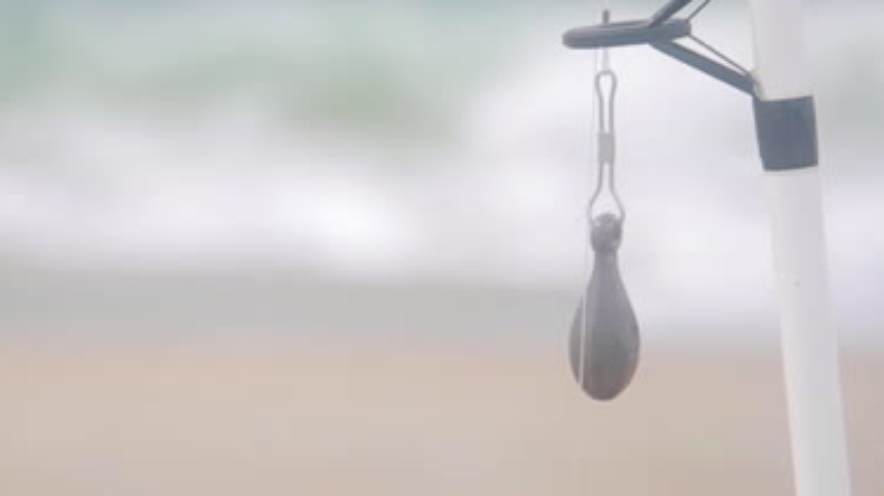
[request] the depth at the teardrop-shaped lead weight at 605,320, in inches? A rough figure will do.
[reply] 21 inches
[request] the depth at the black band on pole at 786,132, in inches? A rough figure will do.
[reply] 19 inches
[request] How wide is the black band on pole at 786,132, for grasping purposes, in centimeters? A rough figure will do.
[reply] 2 centimeters
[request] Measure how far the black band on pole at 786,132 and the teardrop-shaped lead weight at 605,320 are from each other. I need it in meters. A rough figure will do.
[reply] 0.09 meters
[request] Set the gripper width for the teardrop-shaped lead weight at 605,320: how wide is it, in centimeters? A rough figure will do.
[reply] 2 centimeters
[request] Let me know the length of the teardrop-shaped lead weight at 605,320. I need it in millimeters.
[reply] 62 millimeters
